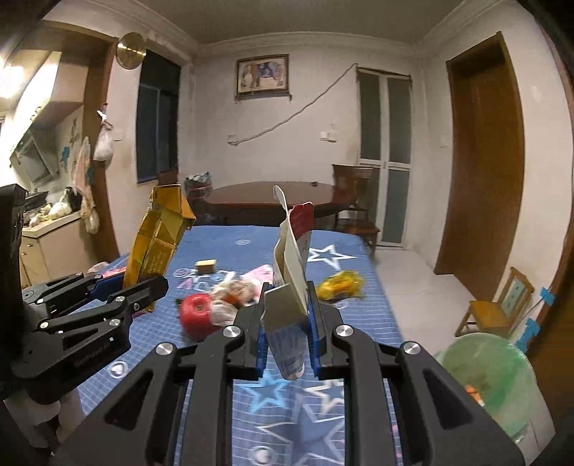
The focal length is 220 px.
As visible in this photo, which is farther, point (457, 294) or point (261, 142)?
point (261, 142)

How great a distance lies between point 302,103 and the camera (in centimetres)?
195.4

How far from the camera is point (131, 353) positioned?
0.246m

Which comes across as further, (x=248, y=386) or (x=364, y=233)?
(x=364, y=233)

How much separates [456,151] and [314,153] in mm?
1406

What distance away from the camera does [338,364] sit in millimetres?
65

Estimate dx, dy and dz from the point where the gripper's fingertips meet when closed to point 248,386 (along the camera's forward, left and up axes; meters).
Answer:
(0.102, 0.054, -0.154)

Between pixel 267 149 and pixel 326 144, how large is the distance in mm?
622

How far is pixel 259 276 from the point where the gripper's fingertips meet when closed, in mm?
331

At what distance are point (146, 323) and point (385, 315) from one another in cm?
44.1

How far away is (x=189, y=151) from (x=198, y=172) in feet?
0.921

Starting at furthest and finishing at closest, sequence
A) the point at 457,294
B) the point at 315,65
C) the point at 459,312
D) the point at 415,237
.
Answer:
the point at 415,237 → the point at 315,65 → the point at 457,294 → the point at 459,312

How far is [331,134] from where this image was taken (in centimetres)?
204.6

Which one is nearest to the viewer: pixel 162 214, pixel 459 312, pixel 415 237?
pixel 162 214

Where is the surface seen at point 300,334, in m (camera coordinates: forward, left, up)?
(0.098, -0.005, -0.046)

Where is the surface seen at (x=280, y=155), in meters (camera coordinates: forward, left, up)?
(2.180, 0.096, 0.864)

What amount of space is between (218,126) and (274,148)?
714 millimetres

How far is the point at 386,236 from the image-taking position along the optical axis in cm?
239.9

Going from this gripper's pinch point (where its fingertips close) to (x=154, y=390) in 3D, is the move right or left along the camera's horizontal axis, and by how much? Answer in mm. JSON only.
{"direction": "left", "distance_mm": 42}

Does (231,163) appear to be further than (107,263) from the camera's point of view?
Yes

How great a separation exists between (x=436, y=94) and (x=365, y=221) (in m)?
1.578

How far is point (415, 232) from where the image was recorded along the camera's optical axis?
2.263 meters

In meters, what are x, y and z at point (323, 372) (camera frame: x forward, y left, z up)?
(0.066, -0.012, -0.047)

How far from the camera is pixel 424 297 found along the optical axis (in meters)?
1.462

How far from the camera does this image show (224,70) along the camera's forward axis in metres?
1.872

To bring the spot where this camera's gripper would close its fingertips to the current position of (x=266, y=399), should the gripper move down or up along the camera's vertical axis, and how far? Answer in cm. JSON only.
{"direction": "down", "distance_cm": 16.1}

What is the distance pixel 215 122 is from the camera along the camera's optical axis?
2.124 m
